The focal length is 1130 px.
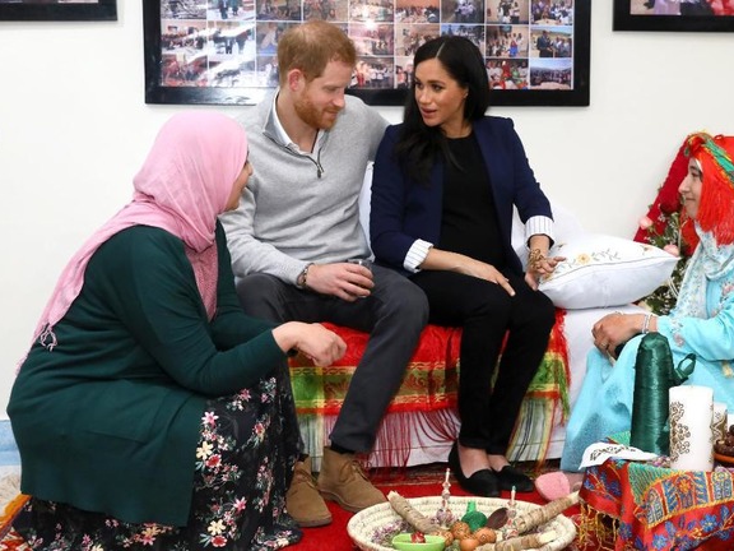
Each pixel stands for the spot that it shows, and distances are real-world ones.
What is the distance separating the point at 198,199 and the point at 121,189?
140cm

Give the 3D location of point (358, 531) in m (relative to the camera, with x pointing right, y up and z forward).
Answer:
(-0.02, -0.57, 2.52)

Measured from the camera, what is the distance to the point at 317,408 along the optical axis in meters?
3.20

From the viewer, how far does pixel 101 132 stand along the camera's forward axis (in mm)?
3822

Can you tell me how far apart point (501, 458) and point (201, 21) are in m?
1.77

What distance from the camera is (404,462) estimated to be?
10.7ft

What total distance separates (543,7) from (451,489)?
5.71ft

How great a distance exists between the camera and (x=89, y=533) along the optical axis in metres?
2.44

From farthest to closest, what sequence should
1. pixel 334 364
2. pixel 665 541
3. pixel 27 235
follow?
pixel 27 235 > pixel 334 364 > pixel 665 541

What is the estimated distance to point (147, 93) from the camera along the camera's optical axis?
3.79 meters

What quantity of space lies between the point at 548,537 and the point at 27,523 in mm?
1137

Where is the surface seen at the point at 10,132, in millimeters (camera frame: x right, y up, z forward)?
(-1178, 474, 3792)

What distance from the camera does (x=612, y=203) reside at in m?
4.02

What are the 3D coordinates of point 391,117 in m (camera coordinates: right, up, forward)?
(0.09, 0.54, 3.92)

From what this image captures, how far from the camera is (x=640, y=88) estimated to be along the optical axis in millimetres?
3989

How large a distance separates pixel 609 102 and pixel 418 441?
1479 mm

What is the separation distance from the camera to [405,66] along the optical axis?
3.89 meters

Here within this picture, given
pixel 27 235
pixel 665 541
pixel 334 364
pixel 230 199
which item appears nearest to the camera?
pixel 665 541

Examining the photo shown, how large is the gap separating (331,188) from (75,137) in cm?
98

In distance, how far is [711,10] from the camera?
3.95 metres

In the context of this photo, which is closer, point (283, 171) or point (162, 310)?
point (162, 310)

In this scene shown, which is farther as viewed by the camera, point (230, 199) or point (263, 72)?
point (263, 72)
